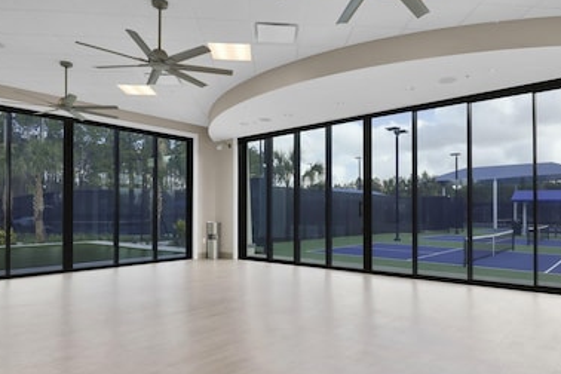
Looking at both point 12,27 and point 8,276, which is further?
point 8,276

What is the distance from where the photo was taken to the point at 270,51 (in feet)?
21.1

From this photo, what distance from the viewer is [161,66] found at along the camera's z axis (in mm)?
5276

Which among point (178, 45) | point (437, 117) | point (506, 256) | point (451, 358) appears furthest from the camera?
point (506, 256)

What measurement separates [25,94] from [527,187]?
899 centimetres

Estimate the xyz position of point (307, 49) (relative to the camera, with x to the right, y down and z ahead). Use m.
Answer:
(0.41, -1.95, 6.34)

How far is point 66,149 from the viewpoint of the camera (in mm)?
9485

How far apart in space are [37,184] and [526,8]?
8.93 metres

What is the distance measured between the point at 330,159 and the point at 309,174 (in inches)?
30.9

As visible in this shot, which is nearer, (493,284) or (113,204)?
(493,284)

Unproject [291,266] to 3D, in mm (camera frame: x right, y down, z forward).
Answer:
(282, 1834, 10013)

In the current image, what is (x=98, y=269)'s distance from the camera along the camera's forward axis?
32.0 ft

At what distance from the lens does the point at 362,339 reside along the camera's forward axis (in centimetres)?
418

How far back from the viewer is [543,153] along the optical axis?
254 inches

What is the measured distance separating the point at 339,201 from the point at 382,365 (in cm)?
633

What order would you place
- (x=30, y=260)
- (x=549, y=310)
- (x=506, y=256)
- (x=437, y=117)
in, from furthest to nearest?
(x=506, y=256), (x=30, y=260), (x=437, y=117), (x=549, y=310)

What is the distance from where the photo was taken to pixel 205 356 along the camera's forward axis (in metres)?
3.76

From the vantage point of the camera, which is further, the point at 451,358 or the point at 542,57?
the point at 542,57

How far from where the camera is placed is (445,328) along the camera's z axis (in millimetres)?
4497

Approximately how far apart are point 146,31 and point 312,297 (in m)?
4.20

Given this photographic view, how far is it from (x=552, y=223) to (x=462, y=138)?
2.00 metres

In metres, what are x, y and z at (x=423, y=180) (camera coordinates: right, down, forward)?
(2.72, -0.12, 8.14)

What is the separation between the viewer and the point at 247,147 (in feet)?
38.6
